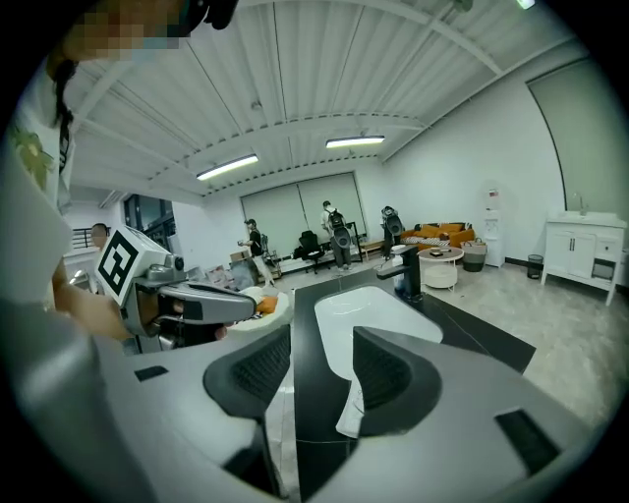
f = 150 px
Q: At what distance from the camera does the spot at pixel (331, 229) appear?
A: about 10.7 feet
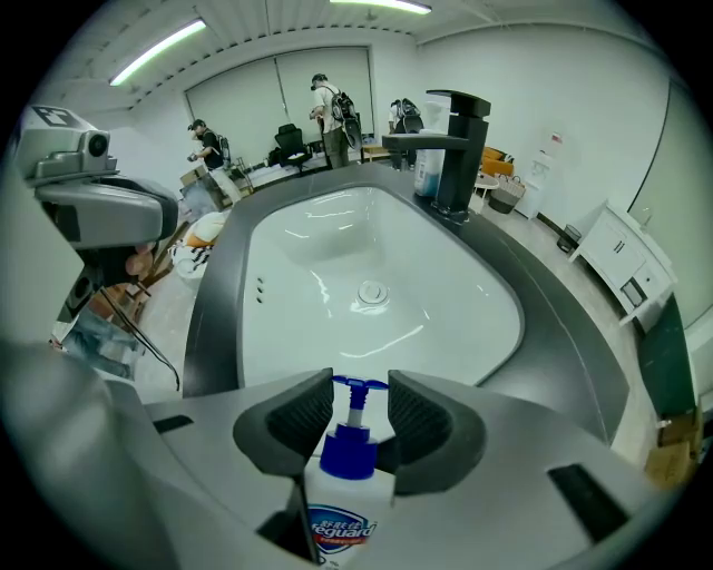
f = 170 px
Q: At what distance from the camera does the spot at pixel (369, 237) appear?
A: about 1.4 feet
